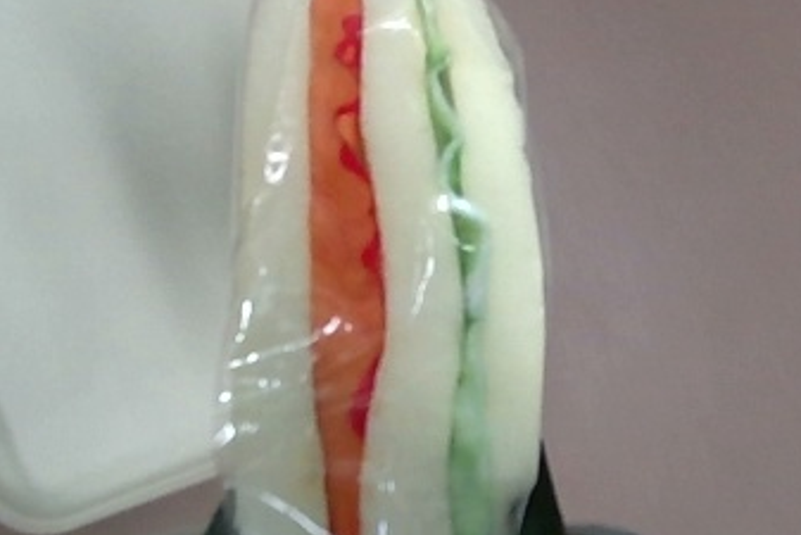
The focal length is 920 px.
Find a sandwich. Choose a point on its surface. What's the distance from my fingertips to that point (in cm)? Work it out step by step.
Where the fingertips would meet: at (404, 477), depth ≈ 15.5 cm
Sandwich: at (381, 398), depth ≈ 14.1 cm
Forward = object depth - fingertip depth = 14.1 - 15.5 = -1.4 cm
Right of the fingertips ≈ -0.3 cm
Down from the fingertips ≈ -1.7 cm
Distance = √(forward² + right² + down²) = √((-1.4)² + (-0.3)² + (-1.7)²) = 2.2 cm
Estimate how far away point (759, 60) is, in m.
0.465
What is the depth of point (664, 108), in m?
0.461
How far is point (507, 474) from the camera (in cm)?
13.8
